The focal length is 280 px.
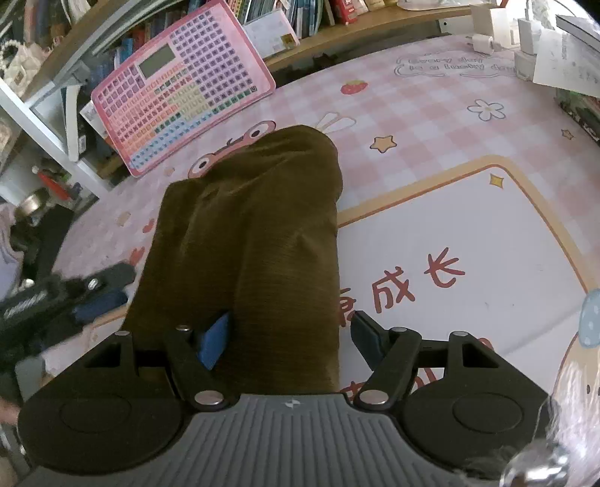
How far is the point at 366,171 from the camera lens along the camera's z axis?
0.761 ft

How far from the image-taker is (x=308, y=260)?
0.13 metres

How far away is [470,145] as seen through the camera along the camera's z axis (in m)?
0.20

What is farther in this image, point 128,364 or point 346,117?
point 346,117

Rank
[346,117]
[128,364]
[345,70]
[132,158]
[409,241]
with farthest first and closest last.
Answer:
[132,158], [345,70], [346,117], [409,241], [128,364]

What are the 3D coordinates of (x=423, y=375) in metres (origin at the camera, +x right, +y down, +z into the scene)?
(0.074, 0.069, 0.131)

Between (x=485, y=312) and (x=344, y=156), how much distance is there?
0.611 feet

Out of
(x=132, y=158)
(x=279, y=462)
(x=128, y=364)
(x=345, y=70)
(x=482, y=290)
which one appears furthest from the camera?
(x=132, y=158)

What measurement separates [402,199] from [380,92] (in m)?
0.18

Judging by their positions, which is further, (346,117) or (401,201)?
(346,117)

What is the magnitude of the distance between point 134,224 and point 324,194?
13.37 inches

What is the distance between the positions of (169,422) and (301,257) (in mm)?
93

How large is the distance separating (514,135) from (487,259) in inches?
5.56

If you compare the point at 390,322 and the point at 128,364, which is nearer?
the point at 128,364

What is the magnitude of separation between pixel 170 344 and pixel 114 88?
1.764 feet

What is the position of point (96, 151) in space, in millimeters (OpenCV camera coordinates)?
(-467, -239, 526)

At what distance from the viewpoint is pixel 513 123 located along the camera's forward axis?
0.18 metres

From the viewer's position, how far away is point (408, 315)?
0.515ft

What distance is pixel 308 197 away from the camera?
148 mm

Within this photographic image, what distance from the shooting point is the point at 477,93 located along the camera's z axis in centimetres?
22.4

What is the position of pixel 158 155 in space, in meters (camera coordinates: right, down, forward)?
(-0.238, -0.171, 0.448)

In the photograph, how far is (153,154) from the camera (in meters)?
0.45

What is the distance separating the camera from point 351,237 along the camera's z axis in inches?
8.02
